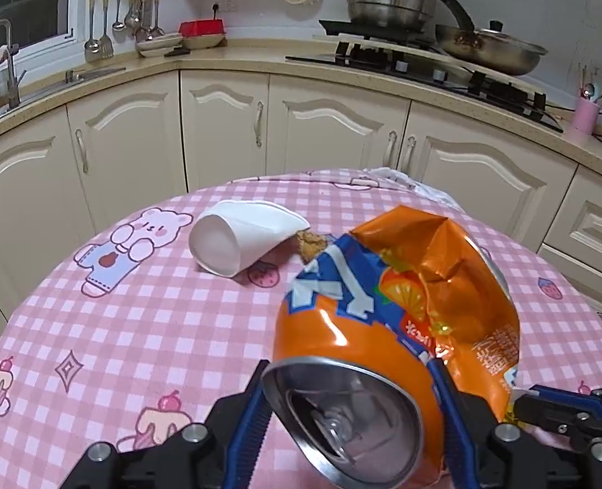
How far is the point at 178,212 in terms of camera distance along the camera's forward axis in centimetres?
34.8

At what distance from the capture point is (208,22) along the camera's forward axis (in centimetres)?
137.1

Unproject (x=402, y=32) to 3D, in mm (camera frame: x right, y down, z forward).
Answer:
(250, -591, 768)

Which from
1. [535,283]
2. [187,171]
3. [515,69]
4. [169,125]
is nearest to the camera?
[535,283]

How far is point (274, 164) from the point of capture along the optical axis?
1.016 meters

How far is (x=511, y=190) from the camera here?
66.1 centimetres

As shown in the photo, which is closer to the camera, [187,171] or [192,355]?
[192,355]

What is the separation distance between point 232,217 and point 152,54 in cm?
147.4

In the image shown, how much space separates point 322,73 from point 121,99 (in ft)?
2.071

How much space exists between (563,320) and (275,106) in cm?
87.2

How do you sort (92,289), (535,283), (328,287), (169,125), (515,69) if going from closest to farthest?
(328,287), (92,289), (535,283), (515,69), (169,125)

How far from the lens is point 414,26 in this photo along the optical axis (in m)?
0.840

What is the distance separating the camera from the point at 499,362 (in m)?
0.111

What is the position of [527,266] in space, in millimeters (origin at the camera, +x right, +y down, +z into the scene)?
(235, 18, 298)

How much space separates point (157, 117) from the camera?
3.453 feet

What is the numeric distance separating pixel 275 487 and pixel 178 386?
8.6 cm

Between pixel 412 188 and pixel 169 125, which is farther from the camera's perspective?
pixel 169 125

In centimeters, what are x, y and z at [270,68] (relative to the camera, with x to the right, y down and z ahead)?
(-9.8, -49.0, 85.1)

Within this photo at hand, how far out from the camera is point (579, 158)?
1.719 feet

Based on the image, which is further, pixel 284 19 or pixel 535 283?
pixel 284 19

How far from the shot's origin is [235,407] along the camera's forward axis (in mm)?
89

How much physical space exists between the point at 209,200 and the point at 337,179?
6.04 inches

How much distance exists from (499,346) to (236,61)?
3.347ft
